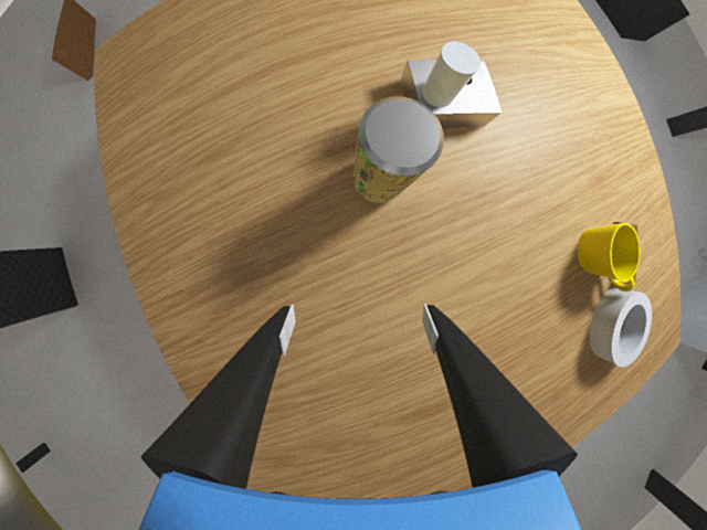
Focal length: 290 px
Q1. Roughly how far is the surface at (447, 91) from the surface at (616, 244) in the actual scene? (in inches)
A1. 12.0

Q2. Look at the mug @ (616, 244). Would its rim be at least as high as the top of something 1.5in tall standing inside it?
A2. Yes

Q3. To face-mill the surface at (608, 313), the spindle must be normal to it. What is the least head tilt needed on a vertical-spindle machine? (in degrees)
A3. 90

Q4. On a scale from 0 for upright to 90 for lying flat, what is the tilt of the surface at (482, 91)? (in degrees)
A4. 90

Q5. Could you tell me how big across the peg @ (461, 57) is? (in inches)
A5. 1.3

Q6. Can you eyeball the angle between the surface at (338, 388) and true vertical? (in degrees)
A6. 90

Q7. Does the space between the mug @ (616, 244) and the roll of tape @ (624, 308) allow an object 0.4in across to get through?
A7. No

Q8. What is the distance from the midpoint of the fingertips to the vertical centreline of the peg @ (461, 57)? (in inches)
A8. 8.0

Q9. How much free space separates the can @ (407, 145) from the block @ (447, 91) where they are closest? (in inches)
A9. 1.6

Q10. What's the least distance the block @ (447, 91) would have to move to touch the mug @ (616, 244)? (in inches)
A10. 7.4

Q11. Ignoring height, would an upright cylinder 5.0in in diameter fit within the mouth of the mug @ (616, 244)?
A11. No

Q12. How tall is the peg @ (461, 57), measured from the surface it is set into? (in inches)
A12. 2.6

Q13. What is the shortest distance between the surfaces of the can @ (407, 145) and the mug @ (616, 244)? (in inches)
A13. 9.6

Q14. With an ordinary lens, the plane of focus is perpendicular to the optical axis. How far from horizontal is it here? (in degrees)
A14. 5

